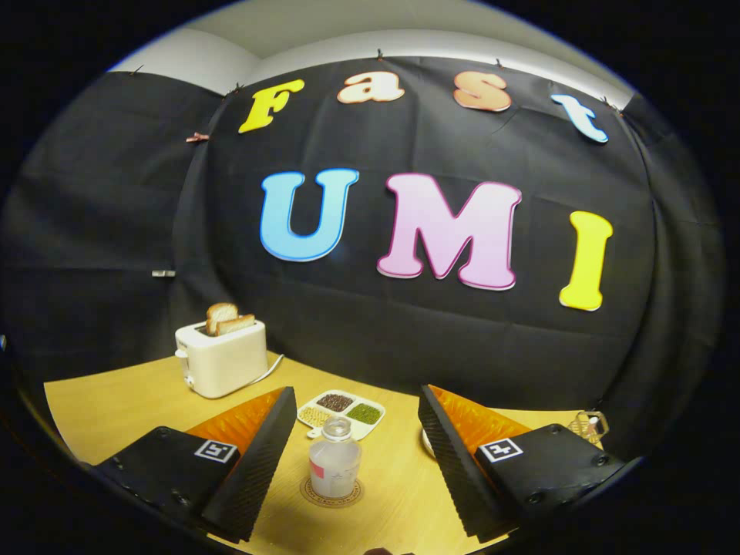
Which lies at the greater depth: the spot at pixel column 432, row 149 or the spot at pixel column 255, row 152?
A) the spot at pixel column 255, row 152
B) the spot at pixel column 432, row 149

A

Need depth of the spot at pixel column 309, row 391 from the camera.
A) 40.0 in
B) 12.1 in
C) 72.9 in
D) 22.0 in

D

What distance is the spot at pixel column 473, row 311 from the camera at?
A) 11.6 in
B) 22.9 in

B

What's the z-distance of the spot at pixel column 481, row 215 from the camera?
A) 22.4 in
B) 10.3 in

A

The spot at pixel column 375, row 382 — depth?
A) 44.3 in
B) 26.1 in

B

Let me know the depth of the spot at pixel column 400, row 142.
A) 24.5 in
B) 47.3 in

A

